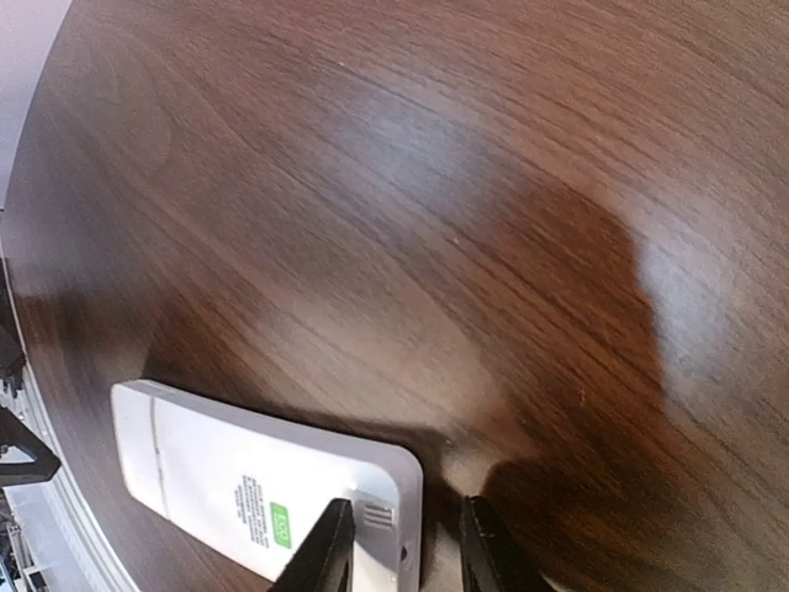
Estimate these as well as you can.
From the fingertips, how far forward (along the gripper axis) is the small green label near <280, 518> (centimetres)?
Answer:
0.8 cm.
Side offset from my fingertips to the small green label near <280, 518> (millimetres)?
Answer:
36 mm to the left.
